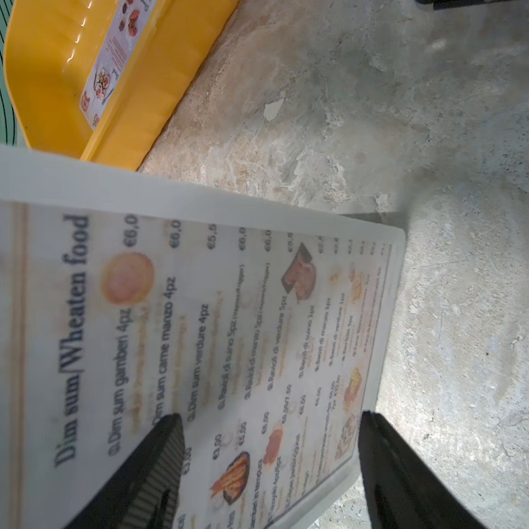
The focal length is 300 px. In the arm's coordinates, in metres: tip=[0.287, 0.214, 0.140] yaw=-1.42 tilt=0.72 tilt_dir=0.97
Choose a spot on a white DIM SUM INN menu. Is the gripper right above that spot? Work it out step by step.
White DIM SUM INN menu: pixel (87, 322)
Spot straight below the gripper: (350, 357)
Error right in the image ≈ -0.027 m
Error up in the image ≈ 0.036 m
Image right, in the arm's axes = (cos(yaw), sin(yaw)) = (cos(-1.42), sin(-1.42)) = (0.150, -0.989)
Image up, in the arm's axes = (-sin(yaw), cos(yaw)) = (0.989, 0.150)
Move = error right × image right + error up × image up = -0.027 × (0.150, -0.989) + 0.036 × (0.989, 0.150) = (0.032, 0.032) m
New position = tip + move = (0.287, 0.214) + (0.032, 0.032) = (0.319, 0.246) m
Length of the move = √(0.032² + 0.032²) = 0.045 m
Lined up (within 0.02 m)? 0.045 ≥ 0.02, so no
